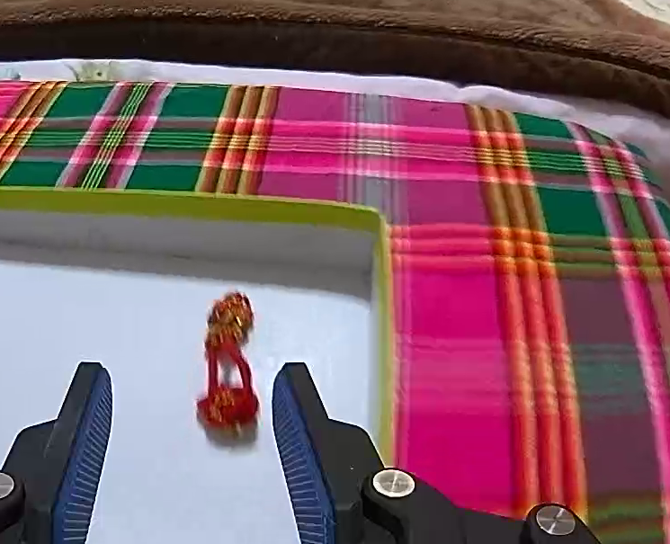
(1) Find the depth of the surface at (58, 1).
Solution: Approximately 16.9 in.
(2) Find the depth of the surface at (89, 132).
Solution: Approximately 11.3 in.
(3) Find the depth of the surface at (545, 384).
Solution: Approximately 7.9 in.
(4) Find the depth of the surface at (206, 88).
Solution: Approximately 12.4 in.
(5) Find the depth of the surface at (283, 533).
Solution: Approximately 6.3 in.
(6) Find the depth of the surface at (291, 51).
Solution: Approximately 16.5 in.
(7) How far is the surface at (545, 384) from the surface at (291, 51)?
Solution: Approximately 12.9 in.
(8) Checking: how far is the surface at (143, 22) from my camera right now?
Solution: Approximately 16.5 in.
